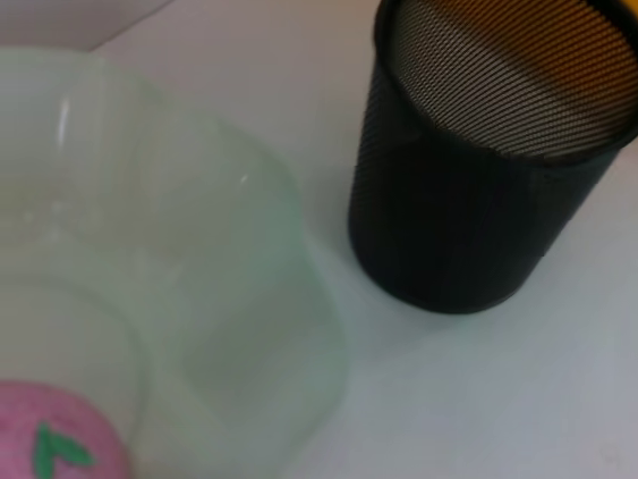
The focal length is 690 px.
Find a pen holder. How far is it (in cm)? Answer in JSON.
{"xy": [499, 171], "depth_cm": 18.6}
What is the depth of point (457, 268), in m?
0.239
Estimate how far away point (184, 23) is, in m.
0.332
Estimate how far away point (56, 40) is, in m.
0.298
